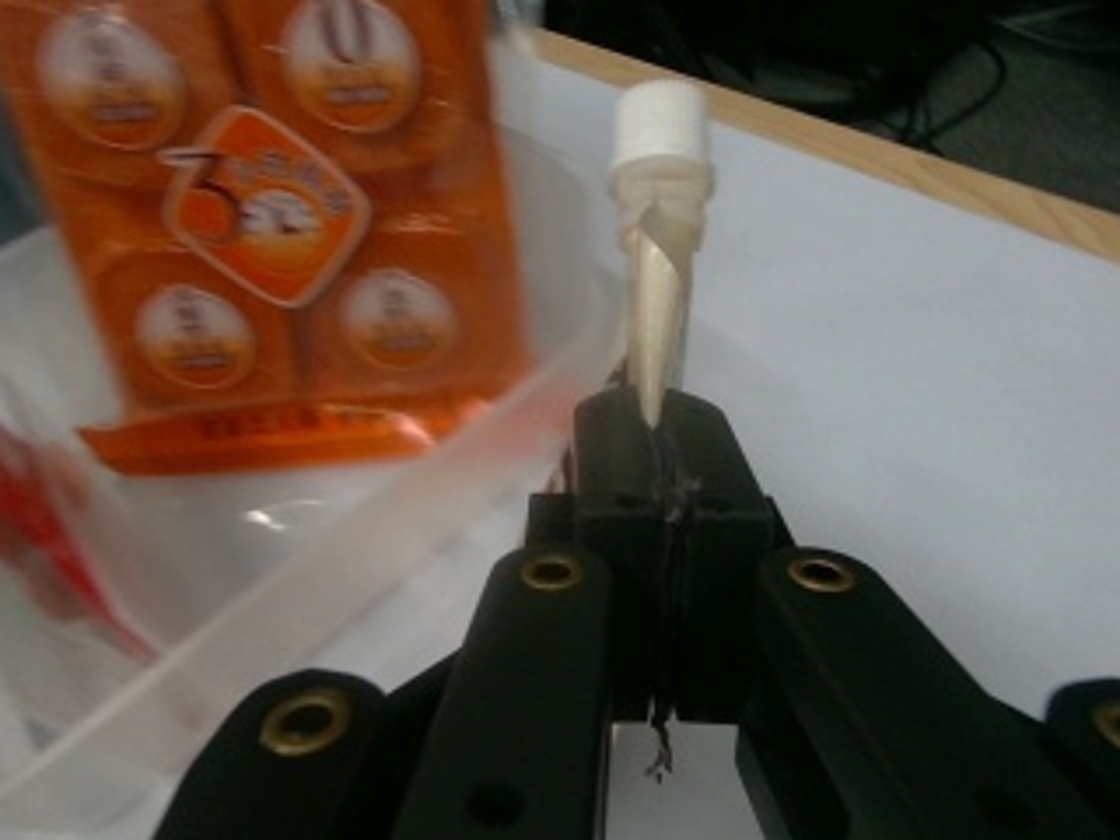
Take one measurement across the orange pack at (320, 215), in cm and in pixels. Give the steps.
True span ≈ 14.1 cm
Opposite edges: (65, 239), (504, 199)
Span in the image = √((504 - 65)² + (239 - 199)²) = 441 px
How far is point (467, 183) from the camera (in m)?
0.24
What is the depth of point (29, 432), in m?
0.27
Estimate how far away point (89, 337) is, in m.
0.27
